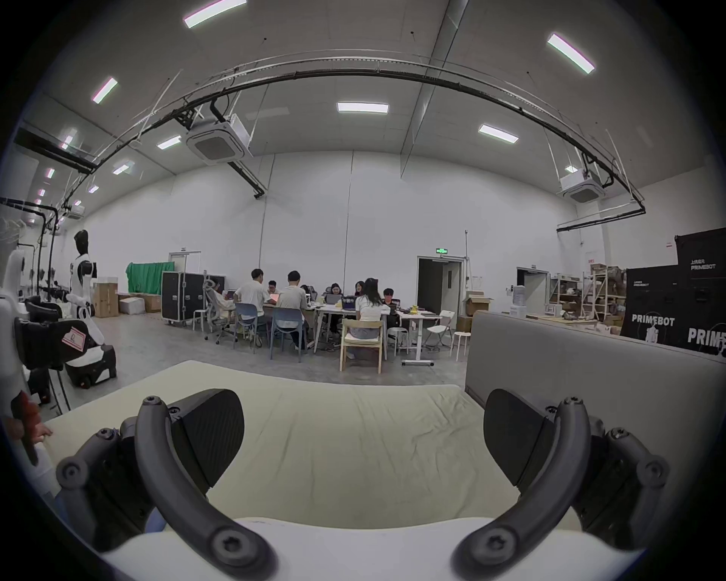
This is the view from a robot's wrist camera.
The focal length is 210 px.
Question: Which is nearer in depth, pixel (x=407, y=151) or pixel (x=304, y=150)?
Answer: In the depth comparison of pixel (x=407, y=151) and pixel (x=304, y=150), the closer one is pixel (x=407, y=151).

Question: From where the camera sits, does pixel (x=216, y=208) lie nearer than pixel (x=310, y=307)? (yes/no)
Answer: No

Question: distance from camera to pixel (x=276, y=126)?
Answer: Pixel (x=276, y=126) sits 453 cm from the camera.

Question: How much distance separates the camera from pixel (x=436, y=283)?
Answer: Pixel (x=436, y=283) has a depth from the camera of 685 cm.

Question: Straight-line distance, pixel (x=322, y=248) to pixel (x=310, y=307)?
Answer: distance from pixel (x=322, y=248) to pixel (x=310, y=307) is roughly 287 cm

